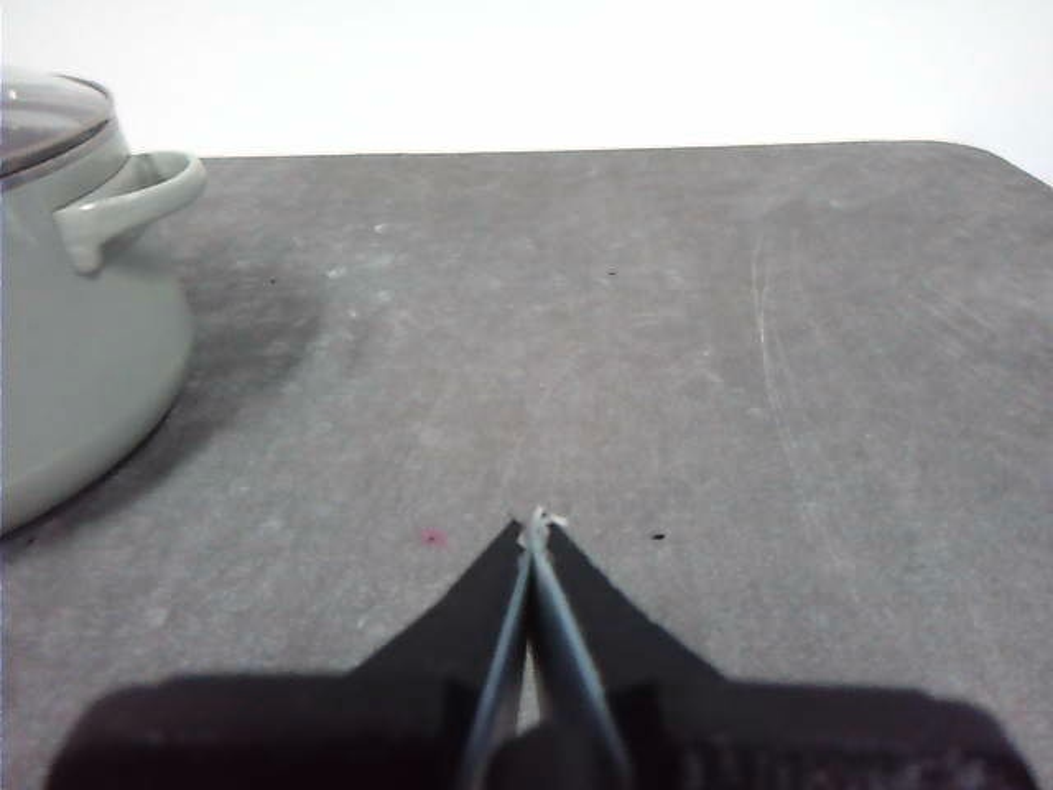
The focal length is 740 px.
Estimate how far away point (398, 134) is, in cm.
70.9
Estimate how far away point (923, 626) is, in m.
0.253
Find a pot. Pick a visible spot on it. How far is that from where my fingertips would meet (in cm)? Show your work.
Where the fingertips would meet: at (538, 535), depth ≈ 13.4 cm
Pot: at (81, 315), depth ≈ 27.9 cm
Forward = object depth - fingertip depth = 27.9 - 13.4 = 14.5 cm
Right of the fingertips ≈ -17.1 cm
Down from the fingertips ≈ -5.5 cm
Straight-line distance = √(forward² + right² + down²) = √(14.5² + (-17.1)² + (-5.5)²) = 23.1 cm
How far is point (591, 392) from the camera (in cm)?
37.4
